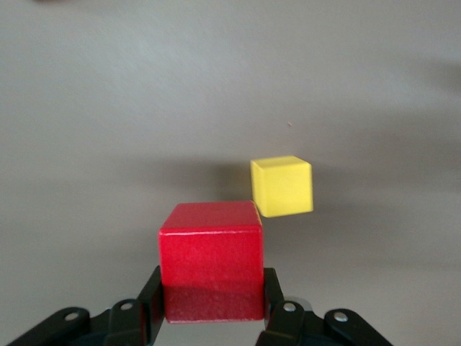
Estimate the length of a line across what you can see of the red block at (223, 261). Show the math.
Actual size ≈ 4.9 cm
Endpoints: (161, 264), (262, 260)
Size in pixels = √((262 - 161)² + (264 - 260)²) = 101 px
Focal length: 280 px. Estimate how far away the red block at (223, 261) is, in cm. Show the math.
Depth = focal length · actual size / size in pixels = 280 · 4.9 / 101 = 13.6 cm
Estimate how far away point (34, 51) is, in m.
0.255
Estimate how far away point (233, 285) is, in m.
0.137
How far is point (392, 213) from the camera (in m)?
0.338
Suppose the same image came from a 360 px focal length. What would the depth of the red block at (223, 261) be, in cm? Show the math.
Depth = focal length · actual size / size in pixels = 360 · 4.9 / 101 = 17.5 cm
